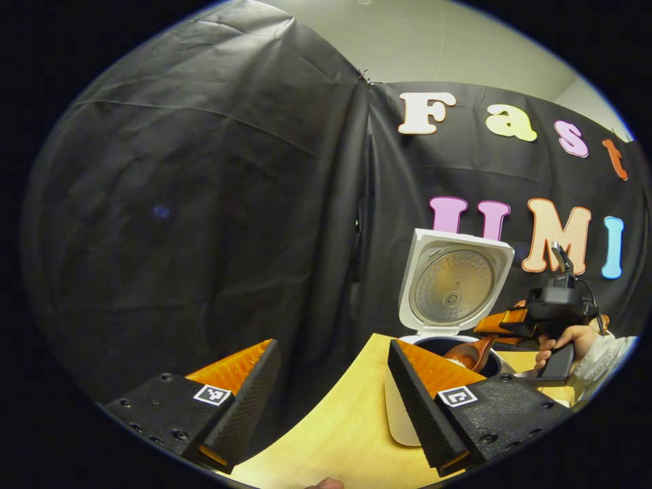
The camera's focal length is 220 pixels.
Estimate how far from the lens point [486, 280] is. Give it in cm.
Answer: 36.1 centimeters
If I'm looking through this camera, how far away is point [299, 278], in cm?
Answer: 58.3 centimeters
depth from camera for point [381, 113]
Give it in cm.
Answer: 89.3 centimeters
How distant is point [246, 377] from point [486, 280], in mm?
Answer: 467 millimeters
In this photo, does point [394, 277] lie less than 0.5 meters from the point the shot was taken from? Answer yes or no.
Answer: No
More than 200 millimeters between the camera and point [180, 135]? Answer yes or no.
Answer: Yes
